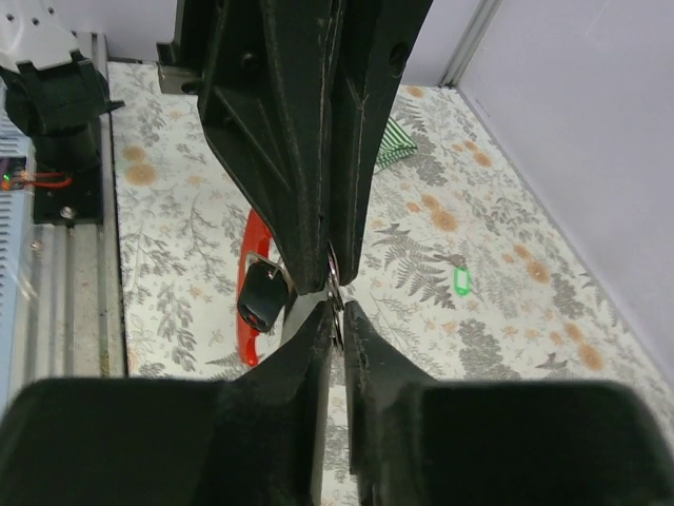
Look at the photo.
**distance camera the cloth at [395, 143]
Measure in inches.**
around 28.2 in

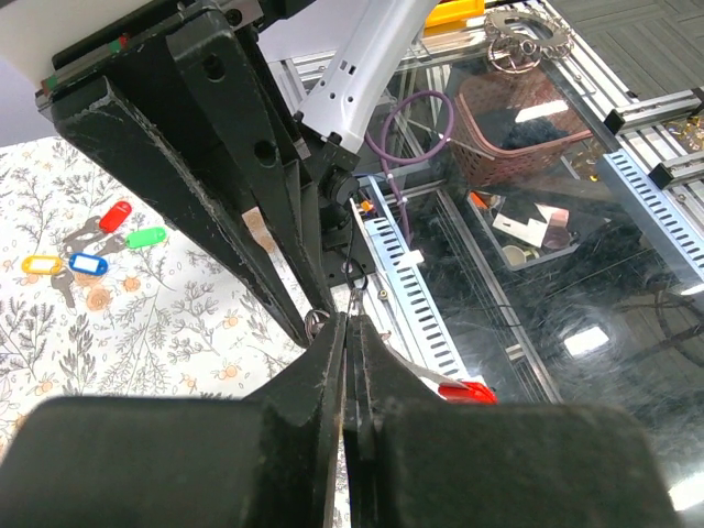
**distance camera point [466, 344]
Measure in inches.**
around 19.1 in

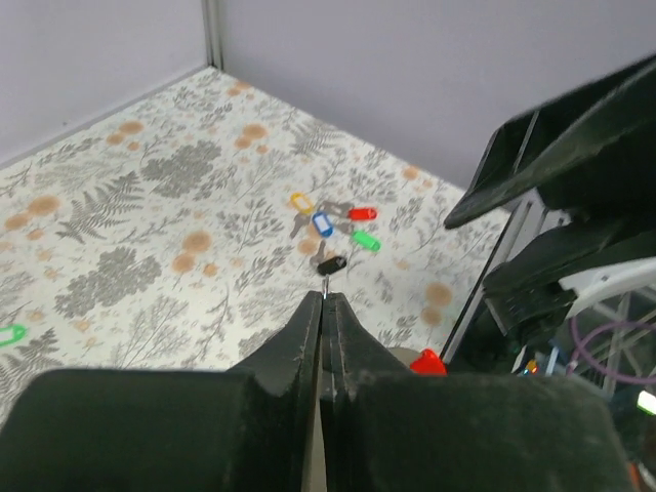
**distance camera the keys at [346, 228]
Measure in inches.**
around 24.9 in

